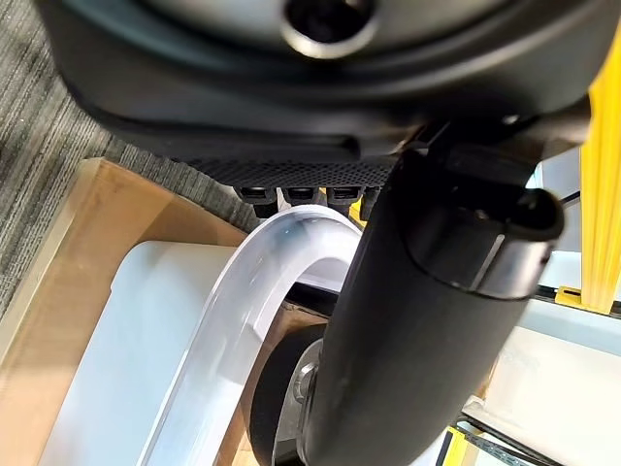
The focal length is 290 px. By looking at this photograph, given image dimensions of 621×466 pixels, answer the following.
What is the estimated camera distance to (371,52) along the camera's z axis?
4.3cm

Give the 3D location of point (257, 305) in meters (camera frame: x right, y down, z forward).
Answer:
(-0.037, 0.034, 0.163)

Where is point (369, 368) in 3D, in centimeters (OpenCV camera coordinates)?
(1.2, 3.2, 7.7)

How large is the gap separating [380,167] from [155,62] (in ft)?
0.183

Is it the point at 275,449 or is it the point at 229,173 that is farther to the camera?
the point at 275,449

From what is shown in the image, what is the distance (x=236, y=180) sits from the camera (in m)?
0.091

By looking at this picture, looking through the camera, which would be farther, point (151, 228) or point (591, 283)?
point (591, 283)

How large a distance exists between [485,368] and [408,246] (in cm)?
4.0

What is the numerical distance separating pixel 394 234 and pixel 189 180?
1.925 ft

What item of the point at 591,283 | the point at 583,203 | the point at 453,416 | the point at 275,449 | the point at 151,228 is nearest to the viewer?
the point at 453,416

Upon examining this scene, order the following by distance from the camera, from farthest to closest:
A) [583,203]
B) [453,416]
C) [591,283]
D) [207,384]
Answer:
[591,283] → [583,203] → [207,384] → [453,416]

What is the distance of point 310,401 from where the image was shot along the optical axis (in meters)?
0.100

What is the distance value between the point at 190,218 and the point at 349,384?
38.8cm

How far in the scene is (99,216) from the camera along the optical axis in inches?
13.25

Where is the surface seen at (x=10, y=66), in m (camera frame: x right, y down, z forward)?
(-0.443, -0.252, 0.396)

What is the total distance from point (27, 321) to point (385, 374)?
1.381ft

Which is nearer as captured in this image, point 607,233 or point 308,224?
point 308,224

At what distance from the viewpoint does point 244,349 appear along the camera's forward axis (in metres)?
0.160

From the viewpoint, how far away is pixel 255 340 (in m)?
0.160

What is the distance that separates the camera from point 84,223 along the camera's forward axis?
33.0cm

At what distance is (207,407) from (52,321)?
0.300 m

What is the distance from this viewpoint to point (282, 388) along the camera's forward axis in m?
0.247

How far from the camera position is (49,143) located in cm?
43.7
